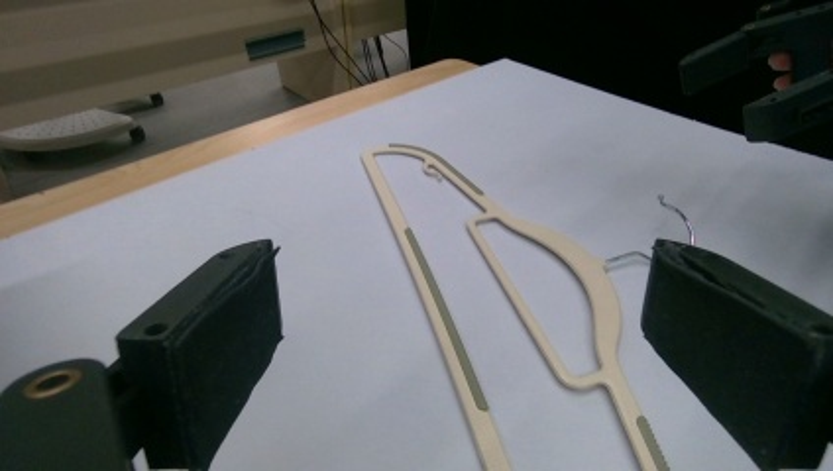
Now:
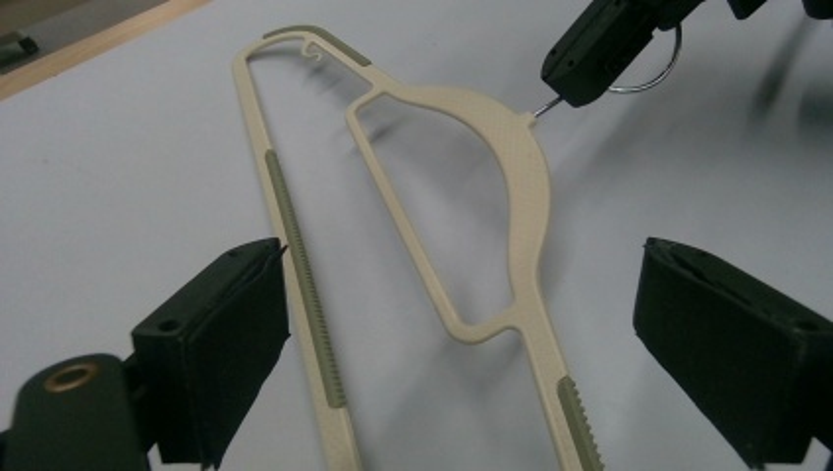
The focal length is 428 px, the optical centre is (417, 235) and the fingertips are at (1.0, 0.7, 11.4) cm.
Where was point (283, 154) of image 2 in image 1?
[417, 232]
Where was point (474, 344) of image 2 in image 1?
[576, 389]
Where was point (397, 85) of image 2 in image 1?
[506, 215]
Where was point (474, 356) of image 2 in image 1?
[577, 398]
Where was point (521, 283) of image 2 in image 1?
[606, 357]
